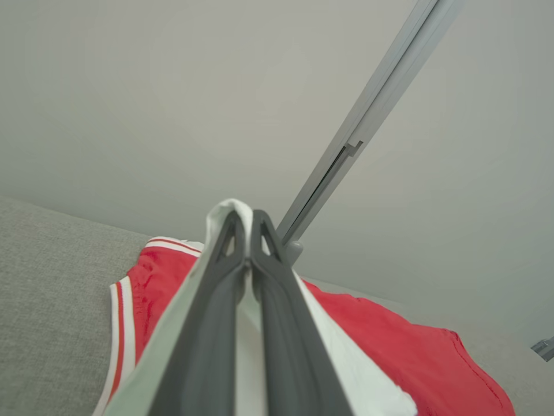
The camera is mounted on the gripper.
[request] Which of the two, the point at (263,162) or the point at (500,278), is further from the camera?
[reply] the point at (500,278)
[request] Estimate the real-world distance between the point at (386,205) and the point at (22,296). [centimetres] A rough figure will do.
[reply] 61 cm
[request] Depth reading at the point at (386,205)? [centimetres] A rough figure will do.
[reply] 63 cm
